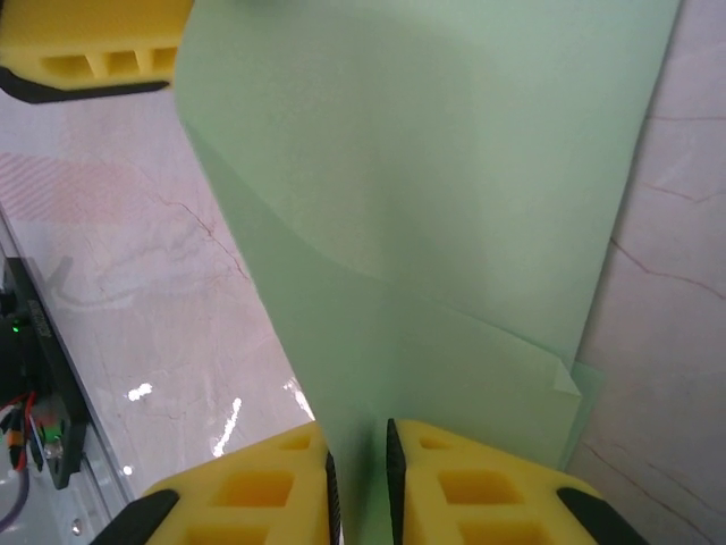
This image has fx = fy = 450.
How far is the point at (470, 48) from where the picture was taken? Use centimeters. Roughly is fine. Looks like 9 centimeters.
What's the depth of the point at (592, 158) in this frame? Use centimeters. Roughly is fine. Roughly 8 centimeters from the viewpoint.
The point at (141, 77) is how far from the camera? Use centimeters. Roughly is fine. Its depth is about 11 centimeters.
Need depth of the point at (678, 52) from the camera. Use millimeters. About 66 millimeters from the camera.
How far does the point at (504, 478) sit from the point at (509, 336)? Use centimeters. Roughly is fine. 3 centimeters
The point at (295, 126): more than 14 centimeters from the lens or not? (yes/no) no
